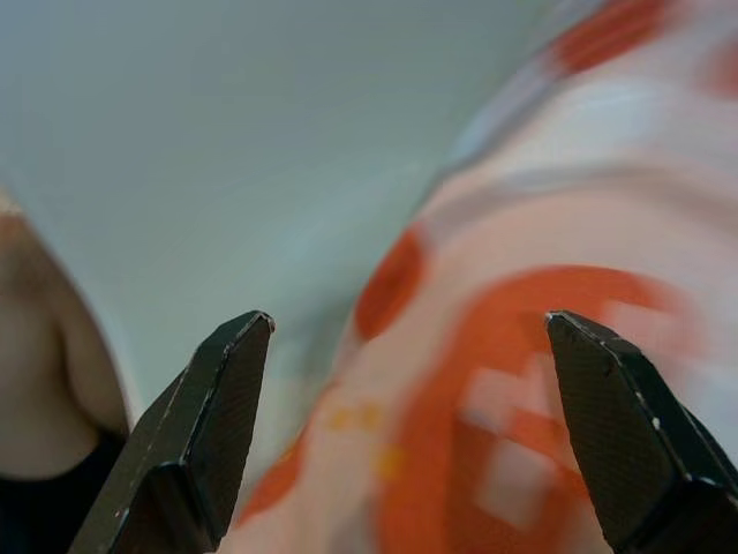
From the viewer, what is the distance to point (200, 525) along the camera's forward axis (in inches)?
2.85

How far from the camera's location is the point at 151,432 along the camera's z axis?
0.070 meters

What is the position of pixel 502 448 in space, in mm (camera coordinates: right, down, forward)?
(31, 41, 114)

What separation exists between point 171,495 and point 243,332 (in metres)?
0.033

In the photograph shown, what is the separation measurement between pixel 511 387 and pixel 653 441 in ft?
0.152

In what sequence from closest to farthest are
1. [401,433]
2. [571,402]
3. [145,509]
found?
[145,509] → [571,402] → [401,433]

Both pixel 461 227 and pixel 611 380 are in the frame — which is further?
pixel 461 227

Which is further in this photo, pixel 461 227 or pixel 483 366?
pixel 461 227

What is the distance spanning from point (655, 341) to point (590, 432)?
0.132 feet

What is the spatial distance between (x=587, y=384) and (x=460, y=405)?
4.2 centimetres

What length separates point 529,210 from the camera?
0.517ft

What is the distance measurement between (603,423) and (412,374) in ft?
0.238

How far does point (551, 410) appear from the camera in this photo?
111 millimetres

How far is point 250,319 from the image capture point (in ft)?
0.325

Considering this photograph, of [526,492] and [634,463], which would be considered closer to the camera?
[634,463]

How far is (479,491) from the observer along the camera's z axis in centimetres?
11.8

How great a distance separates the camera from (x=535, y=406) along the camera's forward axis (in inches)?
4.42

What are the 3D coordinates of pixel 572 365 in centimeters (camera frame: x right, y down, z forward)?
(4.2, 1.9, 9.9)

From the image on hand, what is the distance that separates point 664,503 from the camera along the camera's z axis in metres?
0.069

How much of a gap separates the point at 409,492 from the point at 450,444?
17 mm

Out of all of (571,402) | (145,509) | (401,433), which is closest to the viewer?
(145,509)

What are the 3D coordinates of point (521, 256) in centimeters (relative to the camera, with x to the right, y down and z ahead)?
(4.7, -0.6, 14.7)

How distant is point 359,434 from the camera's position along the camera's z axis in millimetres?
145
